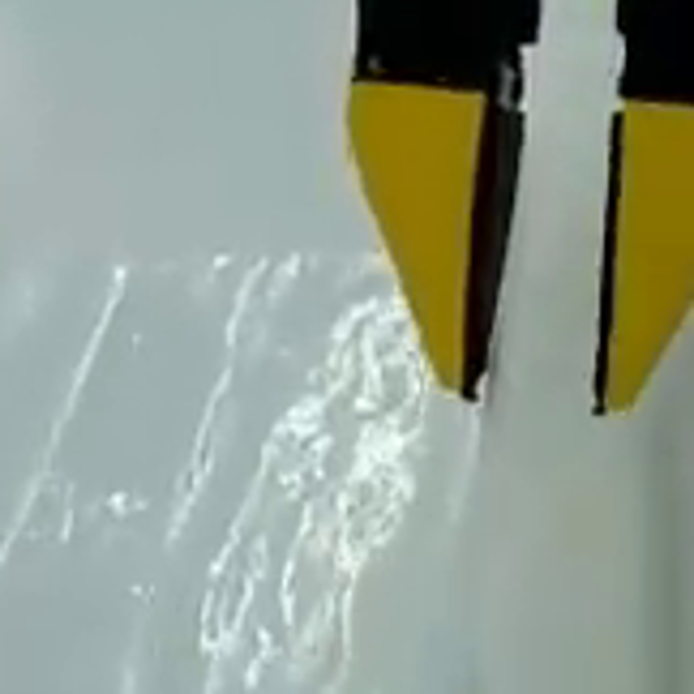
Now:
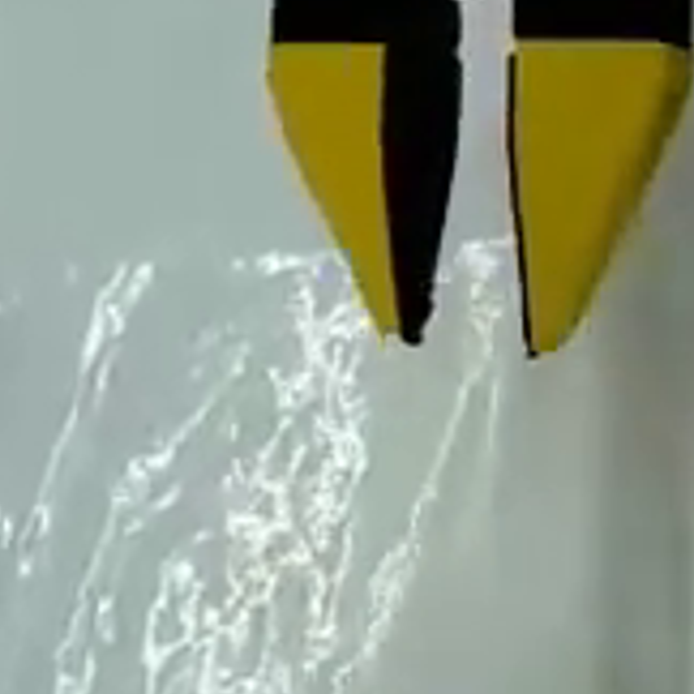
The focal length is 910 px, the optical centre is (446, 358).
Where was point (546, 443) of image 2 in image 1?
[607, 483]
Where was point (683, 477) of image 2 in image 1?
out of view
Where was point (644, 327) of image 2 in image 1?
out of view
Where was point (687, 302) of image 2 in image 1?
out of view
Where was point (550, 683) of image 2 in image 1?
out of view
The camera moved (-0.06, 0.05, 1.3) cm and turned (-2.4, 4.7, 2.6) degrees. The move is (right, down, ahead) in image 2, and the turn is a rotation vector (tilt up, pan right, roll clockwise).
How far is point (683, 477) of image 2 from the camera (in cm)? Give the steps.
Same point in image 1: out of view, so can't triangulate
Depth ≈ 17.4 cm
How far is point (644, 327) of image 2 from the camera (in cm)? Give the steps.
Same point in image 1: out of view, so can't triangulate
Depth ≈ 19.5 cm
